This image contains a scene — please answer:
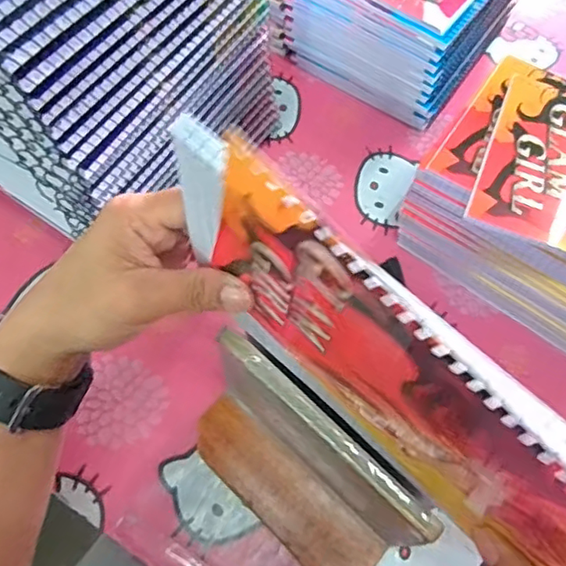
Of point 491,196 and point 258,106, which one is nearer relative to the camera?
point 491,196

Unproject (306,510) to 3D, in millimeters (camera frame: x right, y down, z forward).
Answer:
(17, 147, 385)

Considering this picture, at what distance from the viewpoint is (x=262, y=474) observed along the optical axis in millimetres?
394

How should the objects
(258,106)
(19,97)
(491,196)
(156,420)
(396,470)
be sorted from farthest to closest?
(258,106) > (156,420) > (491,196) > (396,470) > (19,97)

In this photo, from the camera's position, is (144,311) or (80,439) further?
(80,439)

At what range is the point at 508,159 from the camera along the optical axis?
0.39 meters

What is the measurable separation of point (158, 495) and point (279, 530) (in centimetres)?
8.4

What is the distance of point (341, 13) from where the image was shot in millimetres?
472

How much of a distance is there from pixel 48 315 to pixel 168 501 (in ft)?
0.61

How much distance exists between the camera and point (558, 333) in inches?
16.92

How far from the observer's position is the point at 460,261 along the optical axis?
43.0cm

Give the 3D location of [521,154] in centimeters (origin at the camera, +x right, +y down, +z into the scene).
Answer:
(17.2, -9.3, 39.0)

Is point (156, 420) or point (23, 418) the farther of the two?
point (156, 420)

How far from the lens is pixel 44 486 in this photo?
31.1 cm

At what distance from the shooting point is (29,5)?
234 mm

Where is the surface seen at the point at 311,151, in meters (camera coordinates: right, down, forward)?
(0.028, -0.124, 0.521)

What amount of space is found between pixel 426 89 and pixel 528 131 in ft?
0.37

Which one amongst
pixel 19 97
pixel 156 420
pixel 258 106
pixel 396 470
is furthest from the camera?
pixel 258 106

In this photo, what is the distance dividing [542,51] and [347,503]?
504 mm

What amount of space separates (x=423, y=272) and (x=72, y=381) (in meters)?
0.28

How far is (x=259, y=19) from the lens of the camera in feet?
1.34

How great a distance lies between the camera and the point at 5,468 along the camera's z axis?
0.964 ft

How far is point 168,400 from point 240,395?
0.05 m
